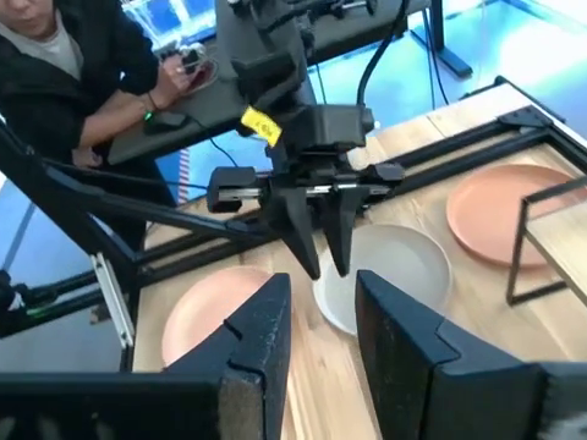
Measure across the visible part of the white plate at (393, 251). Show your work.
True size ≈ 19.0 cm
Edges: (314, 292), (445, 256)
Apparent size = √((445 - 314)² + (292 - 256)²) = 136 px
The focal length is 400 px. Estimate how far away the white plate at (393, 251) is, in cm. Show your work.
Depth = focal length · true size / apparent size = 400 · 19.0 / 136 = 55.9 cm
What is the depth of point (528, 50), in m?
2.339
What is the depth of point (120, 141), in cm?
97.7
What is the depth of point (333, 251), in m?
0.350
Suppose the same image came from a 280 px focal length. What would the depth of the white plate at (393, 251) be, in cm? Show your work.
Depth = focal length · true size / apparent size = 280 · 19.0 / 136 = 39.1 cm
